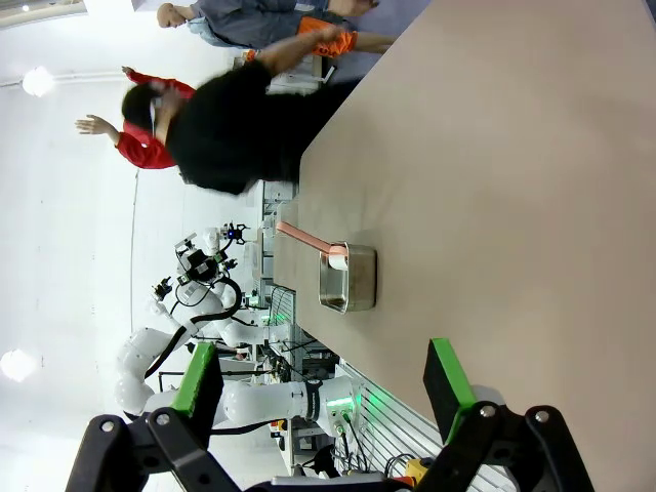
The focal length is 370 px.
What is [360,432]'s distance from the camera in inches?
39.91

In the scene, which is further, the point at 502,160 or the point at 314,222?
the point at 314,222

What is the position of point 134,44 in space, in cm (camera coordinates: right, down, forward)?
(-256.1, -274.5, 388.9)

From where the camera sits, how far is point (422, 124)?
50.0cm

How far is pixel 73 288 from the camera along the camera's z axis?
4.095 meters

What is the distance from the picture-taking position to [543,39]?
0.887 feet

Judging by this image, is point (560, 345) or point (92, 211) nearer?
point (560, 345)

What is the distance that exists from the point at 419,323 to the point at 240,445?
14.023 ft

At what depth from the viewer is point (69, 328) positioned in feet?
13.332

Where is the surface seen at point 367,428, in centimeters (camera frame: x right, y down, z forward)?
(10.9, 50.1, 97.6)

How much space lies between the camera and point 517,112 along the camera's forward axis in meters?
0.319

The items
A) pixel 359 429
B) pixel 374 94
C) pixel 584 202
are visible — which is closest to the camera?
pixel 584 202

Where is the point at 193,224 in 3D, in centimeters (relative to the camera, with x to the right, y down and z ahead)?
(-181.5, -37.2, 474.2)

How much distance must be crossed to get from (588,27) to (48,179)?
17.918 ft

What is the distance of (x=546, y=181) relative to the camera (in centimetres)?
28.8

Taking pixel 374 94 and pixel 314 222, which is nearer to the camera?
pixel 374 94

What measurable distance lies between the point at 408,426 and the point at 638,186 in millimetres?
724

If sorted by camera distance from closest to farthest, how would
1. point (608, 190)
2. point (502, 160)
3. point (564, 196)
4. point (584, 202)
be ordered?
point (608, 190)
point (584, 202)
point (564, 196)
point (502, 160)

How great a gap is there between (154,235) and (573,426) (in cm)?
500.7

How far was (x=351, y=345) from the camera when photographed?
73.5 centimetres

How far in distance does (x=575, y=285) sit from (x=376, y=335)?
406 mm

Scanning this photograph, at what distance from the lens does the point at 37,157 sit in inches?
149.53

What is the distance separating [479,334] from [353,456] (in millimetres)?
860
